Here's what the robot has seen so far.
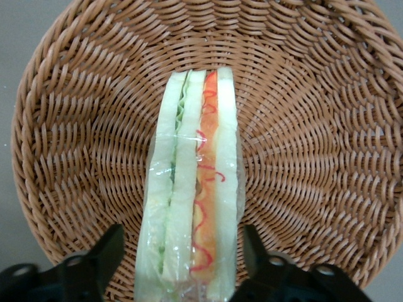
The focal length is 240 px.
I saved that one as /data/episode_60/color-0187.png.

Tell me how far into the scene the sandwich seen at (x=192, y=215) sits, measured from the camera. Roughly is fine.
About 124 millimeters.
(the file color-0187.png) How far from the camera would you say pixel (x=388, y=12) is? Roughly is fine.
About 198 millimeters.
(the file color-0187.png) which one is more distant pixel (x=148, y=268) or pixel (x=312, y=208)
Pixel (x=312, y=208).
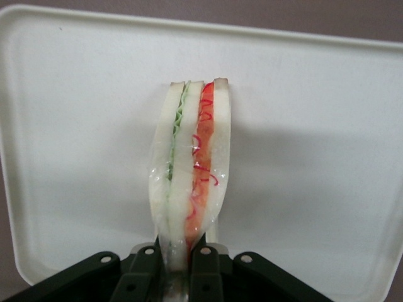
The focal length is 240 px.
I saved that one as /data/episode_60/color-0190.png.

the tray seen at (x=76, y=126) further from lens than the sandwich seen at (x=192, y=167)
Yes.
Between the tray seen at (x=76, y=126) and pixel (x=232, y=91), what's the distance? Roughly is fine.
About 140 millimeters.
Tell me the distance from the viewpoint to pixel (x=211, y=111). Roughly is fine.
About 162 millimeters.
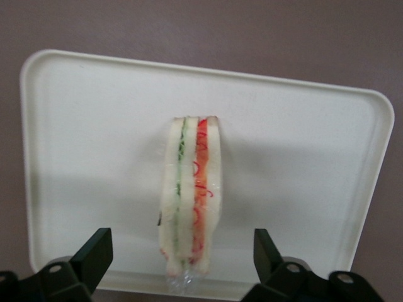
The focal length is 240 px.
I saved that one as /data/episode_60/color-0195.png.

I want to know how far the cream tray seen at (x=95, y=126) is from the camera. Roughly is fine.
About 255 millimeters.
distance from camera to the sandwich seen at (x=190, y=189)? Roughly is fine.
About 203 millimeters.
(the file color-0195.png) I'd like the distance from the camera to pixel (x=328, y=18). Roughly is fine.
About 235 millimeters.
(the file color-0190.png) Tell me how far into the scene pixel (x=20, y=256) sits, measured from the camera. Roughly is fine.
About 249 millimeters.
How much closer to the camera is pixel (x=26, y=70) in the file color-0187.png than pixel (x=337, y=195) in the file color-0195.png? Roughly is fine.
115 millimeters.
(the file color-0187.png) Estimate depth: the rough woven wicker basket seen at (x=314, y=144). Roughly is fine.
About 205 millimeters.
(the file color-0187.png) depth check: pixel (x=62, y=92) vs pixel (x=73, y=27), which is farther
Pixel (x=62, y=92).
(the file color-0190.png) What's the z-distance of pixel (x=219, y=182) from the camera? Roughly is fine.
About 144 millimeters.
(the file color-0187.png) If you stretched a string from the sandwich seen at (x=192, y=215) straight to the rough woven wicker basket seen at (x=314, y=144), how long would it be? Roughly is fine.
About 134 millimeters.
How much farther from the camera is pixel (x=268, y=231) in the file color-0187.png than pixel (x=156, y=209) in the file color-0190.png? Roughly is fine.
92 millimeters.
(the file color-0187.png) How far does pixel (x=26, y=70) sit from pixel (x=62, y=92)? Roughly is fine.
About 24 millimeters.
